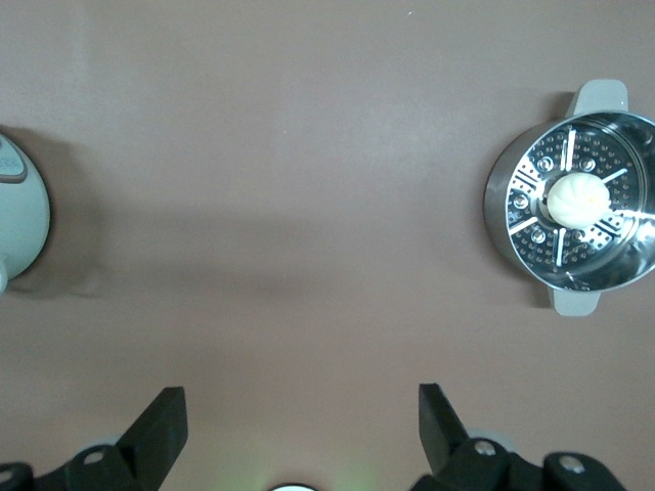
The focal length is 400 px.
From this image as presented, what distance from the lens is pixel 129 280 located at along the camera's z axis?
0.619m

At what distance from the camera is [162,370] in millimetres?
645

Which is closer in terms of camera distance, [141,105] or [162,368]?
[141,105]

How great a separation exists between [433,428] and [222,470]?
0.676 m

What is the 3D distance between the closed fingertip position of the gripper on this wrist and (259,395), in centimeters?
52.9

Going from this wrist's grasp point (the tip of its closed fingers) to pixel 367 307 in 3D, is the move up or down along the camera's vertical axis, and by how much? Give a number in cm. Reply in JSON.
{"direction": "down", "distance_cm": 3.4}

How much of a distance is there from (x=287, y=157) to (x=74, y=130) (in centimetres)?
31.8

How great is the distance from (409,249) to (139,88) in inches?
18.03

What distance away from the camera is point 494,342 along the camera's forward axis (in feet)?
2.037

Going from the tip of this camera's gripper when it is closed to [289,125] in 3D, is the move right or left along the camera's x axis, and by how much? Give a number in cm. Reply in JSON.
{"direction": "left", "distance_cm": 4.8}

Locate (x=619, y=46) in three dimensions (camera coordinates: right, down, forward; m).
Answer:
(0.395, -0.274, 0.536)

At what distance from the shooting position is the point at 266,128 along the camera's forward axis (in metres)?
0.570

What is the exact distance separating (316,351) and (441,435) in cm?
52.9

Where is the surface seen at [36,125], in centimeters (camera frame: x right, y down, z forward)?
(-43.4, -18.0, 58.0)

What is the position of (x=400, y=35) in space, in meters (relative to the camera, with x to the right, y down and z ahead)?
(0.097, -0.292, 0.542)

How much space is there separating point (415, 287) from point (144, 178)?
0.440 metres

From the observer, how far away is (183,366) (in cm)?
64.3

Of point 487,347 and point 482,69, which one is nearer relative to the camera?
point 482,69

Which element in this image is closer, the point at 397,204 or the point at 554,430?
the point at 397,204

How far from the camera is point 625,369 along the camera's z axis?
623 mm

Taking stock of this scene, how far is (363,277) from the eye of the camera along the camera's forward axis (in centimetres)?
60.7

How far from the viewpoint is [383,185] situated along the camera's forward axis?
58.0cm

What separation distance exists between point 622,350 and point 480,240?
0.293 meters

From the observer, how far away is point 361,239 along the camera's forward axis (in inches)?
23.46

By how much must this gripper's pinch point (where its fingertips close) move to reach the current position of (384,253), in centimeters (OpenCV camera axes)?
(9.3, -5.1, 43.5)
